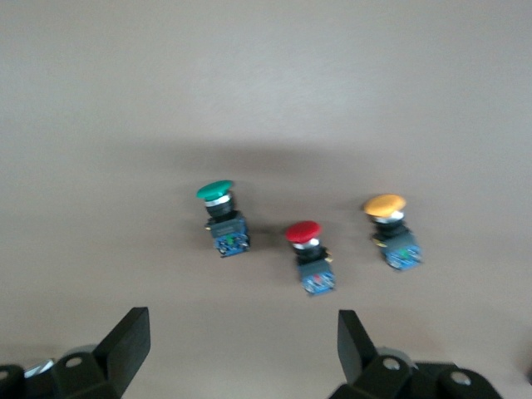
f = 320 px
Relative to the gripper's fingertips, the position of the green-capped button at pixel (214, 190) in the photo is higher.
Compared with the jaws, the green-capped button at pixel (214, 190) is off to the left.
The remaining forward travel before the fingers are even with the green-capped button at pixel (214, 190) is 17.9 cm.
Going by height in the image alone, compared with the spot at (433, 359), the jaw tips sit higher.
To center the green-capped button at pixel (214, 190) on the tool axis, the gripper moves 4.3 cm left and 5.0 cm up.
